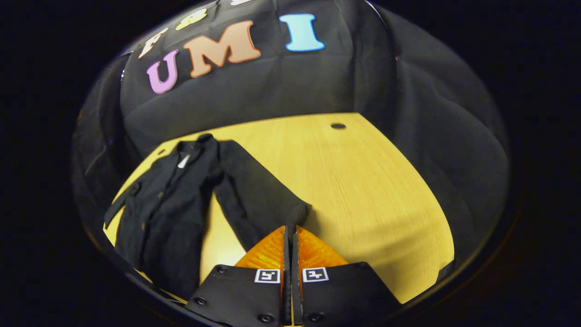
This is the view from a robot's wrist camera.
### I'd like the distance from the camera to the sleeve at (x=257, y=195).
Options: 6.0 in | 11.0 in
11.0 in

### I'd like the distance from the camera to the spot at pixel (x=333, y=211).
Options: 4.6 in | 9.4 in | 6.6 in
9.4 in

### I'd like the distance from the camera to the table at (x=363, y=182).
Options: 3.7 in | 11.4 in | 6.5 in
11.4 in

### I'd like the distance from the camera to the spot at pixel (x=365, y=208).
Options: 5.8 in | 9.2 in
9.2 in

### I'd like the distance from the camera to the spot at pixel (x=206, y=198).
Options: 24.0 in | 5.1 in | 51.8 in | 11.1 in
11.1 in

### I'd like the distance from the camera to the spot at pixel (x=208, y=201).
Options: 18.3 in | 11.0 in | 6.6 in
11.0 in

